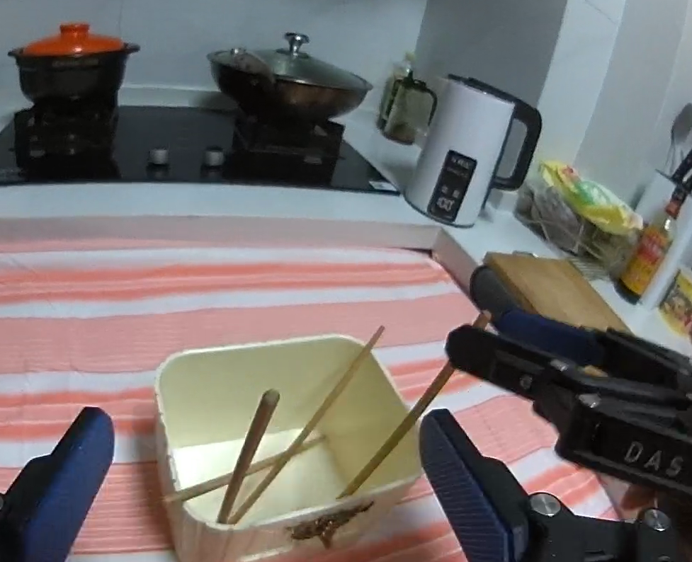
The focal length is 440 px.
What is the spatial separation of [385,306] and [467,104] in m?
0.35

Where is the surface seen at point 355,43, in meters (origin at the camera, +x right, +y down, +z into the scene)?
(0.049, -0.637, 1.059)

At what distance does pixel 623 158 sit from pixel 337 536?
3.022 feet

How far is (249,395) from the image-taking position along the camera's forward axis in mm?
320

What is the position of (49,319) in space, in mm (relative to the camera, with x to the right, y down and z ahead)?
(-321, 41, 398)

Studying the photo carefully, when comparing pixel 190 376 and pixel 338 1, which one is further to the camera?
pixel 338 1

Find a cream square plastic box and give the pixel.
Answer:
(356, 460)

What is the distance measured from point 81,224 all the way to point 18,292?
125mm

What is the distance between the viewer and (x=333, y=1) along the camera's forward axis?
3.175 ft

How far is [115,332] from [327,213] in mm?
359

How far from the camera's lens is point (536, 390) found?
0.469ft

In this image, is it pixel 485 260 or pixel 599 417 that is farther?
pixel 485 260

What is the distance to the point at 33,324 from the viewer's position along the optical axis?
38.4 cm

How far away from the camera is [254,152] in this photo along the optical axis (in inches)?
30.60

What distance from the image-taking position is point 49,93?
22.69 inches

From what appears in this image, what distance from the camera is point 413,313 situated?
1.981 ft

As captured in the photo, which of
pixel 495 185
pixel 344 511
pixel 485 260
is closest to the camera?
pixel 344 511

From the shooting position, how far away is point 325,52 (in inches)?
41.31
